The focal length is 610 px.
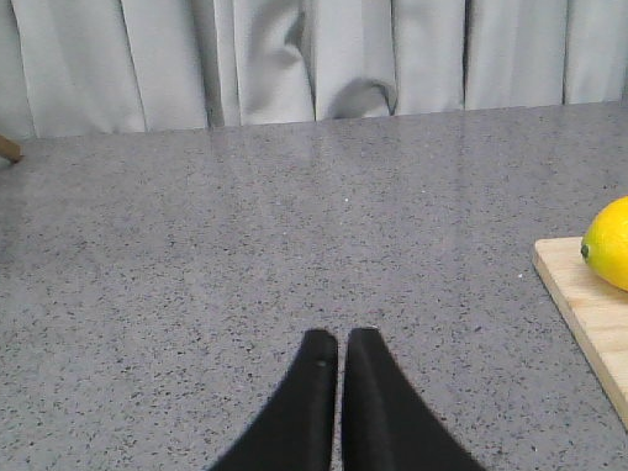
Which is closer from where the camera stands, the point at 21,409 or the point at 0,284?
the point at 21,409

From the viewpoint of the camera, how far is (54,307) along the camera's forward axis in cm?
45.1

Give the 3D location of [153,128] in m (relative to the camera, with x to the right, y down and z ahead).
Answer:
(-0.188, -0.126, 0.720)

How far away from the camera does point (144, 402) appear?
0.367m

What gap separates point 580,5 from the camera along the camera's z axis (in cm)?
68.0

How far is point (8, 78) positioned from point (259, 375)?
50.1cm

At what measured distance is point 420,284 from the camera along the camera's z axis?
17.28 inches

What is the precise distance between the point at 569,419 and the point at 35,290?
0.376 m

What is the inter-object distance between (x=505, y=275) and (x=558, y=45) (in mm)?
381

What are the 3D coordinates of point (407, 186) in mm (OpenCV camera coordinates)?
(88, -46, 564)

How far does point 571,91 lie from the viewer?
2.385 feet

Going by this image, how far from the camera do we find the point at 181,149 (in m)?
0.671

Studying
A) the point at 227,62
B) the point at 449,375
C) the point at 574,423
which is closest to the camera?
the point at 574,423

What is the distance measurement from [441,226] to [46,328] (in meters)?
0.304

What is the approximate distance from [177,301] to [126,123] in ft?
1.141

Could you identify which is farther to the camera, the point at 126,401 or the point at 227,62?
the point at 227,62

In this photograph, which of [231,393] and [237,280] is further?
[237,280]

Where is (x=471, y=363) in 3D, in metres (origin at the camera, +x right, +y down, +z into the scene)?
(0.096, 0.077, 0.371)

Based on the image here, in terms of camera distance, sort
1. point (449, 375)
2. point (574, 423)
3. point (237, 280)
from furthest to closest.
1. point (237, 280)
2. point (449, 375)
3. point (574, 423)

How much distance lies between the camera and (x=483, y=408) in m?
0.342

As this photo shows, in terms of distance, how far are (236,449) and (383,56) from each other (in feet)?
2.144

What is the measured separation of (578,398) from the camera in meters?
0.342

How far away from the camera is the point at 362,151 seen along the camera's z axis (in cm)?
63.5
